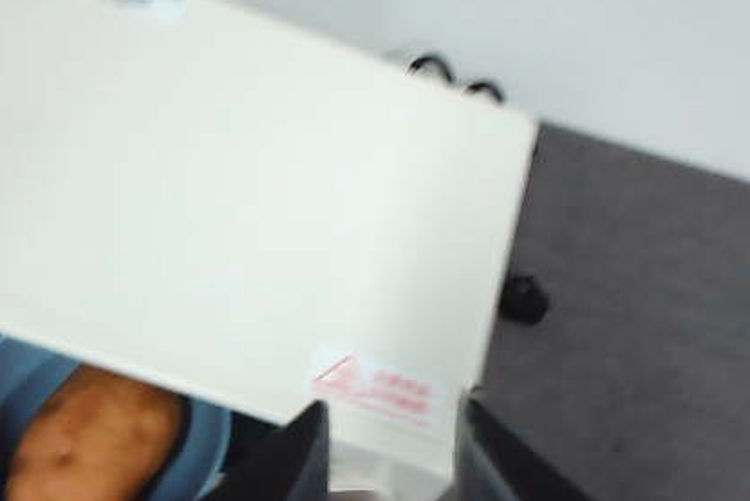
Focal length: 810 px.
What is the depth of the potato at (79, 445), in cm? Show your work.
True size ≈ 5.9 cm
Edge pixels: (36, 412), (140, 493)
Size in pixels = √((140 - 36)² + (493 - 412)²) = 132 px
Depth = focal length · true size / size in pixels = 810 · 5.9 / 132 = 36.2 cm
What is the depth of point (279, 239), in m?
0.353
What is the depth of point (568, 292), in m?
0.634
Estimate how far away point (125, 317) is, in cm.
31.8
